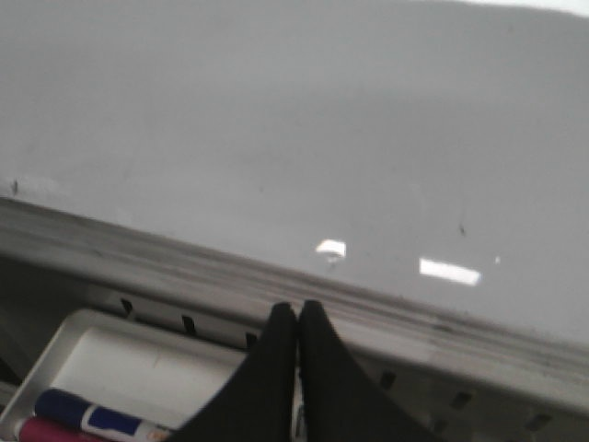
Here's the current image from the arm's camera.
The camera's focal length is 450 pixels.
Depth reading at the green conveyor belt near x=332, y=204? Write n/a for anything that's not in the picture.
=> n/a
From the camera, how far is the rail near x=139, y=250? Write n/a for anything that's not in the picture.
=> 142 mm.
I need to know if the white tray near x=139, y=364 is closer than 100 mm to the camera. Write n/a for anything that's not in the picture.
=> Nope.
